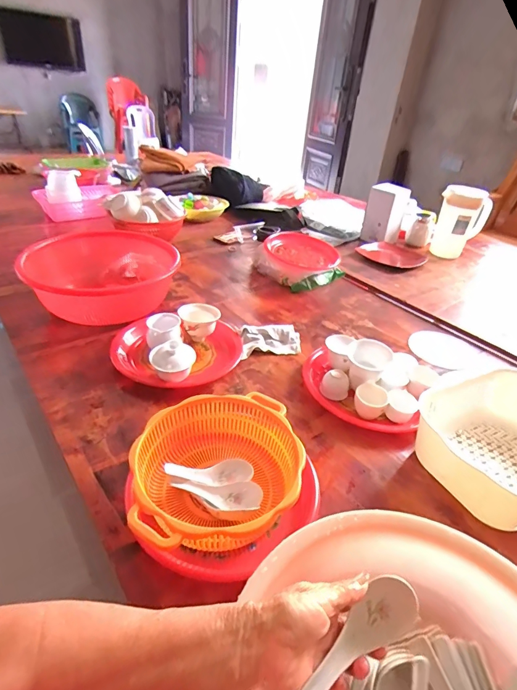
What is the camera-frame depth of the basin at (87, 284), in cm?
93.8
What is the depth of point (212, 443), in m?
0.480
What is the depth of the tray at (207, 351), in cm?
78.2
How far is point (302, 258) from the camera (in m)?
1.135
